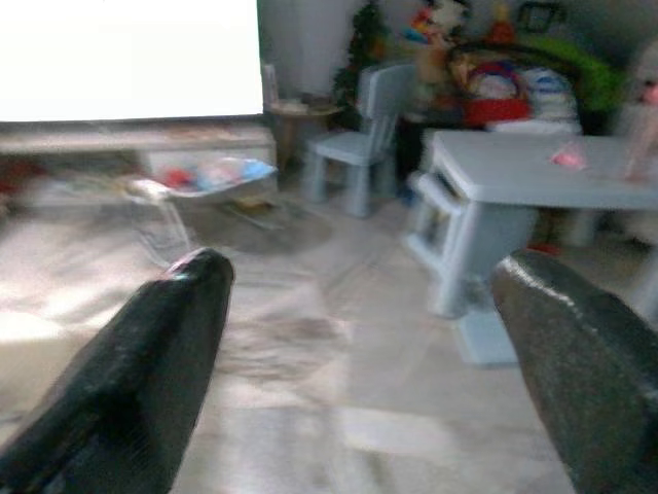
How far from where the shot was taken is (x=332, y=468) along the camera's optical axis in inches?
36.69

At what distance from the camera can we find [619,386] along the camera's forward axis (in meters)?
0.062

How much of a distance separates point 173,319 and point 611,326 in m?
0.070

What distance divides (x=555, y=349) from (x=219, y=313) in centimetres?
6.8

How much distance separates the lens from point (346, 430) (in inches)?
39.53

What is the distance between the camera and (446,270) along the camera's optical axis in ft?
4.211

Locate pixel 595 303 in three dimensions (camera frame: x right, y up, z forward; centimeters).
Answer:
(4.6, -1.0, 7.1)

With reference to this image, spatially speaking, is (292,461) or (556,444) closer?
(556,444)

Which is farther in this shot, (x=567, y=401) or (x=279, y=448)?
(x=279, y=448)

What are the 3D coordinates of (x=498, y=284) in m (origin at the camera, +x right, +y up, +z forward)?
(0.041, -0.010, 0.099)

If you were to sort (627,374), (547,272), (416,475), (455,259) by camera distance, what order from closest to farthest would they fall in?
(627,374), (547,272), (416,475), (455,259)

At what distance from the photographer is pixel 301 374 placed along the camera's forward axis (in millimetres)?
1139

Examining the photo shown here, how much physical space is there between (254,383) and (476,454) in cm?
56.7

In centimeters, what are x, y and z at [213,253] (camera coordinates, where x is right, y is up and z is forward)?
(-2.6, -0.2, 9.7)

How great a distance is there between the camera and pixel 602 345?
0.065 m

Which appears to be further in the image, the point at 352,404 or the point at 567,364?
the point at 352,404

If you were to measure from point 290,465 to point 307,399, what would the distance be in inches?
6.73

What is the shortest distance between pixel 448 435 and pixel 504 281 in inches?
40.94

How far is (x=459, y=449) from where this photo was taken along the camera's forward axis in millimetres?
973

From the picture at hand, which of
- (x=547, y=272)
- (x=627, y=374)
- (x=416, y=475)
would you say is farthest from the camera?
(x=416, y=475)

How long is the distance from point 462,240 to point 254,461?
2.602 feet

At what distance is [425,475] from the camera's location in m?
0.923

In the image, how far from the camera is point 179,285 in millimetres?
77
